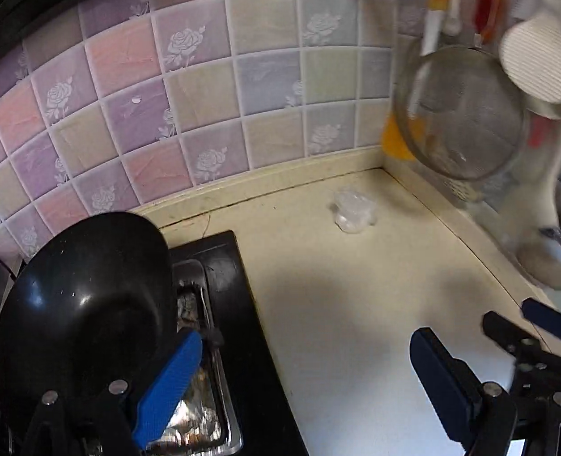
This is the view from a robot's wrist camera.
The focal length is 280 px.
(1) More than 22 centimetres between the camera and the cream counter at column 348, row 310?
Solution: Yes
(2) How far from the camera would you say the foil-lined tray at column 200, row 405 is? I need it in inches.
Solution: Somewhere near 9 inches.
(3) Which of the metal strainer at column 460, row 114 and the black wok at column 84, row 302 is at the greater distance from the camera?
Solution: The black wok is further.
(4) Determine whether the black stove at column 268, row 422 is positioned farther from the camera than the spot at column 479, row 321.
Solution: No
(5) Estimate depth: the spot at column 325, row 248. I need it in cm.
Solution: The depth is 38 centimetres.
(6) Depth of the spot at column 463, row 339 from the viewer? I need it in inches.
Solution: Looks like 10 inches.
